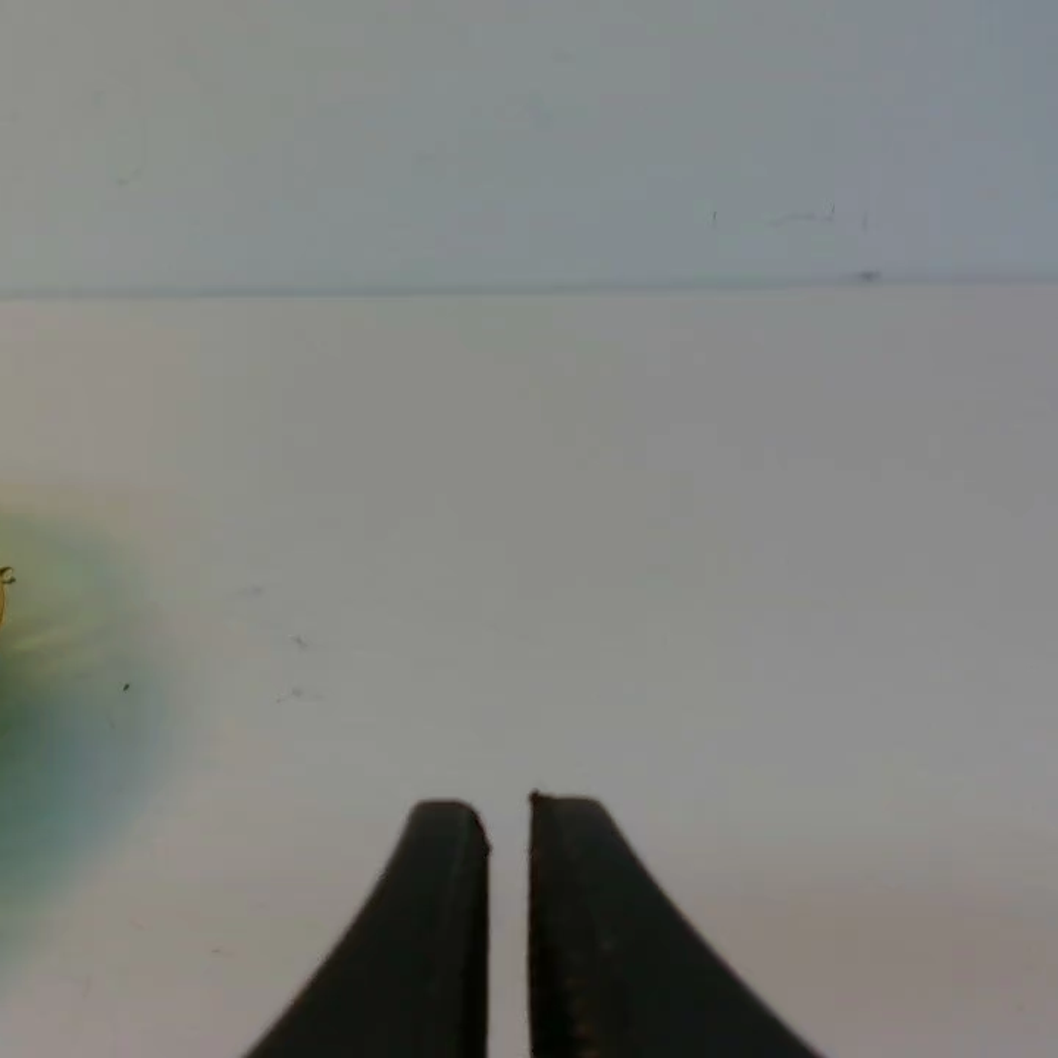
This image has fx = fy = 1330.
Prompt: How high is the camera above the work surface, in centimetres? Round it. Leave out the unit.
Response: 25

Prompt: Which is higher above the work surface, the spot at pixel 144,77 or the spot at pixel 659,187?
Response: spot at pixel 144,77

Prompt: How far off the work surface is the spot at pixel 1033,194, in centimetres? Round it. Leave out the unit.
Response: 4

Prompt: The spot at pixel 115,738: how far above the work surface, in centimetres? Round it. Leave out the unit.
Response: 0

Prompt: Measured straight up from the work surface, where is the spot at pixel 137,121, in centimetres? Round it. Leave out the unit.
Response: 8

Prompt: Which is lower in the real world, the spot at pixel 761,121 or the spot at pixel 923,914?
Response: spot at pixel 923,914

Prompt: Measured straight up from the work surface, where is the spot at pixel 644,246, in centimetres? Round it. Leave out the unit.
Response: 2

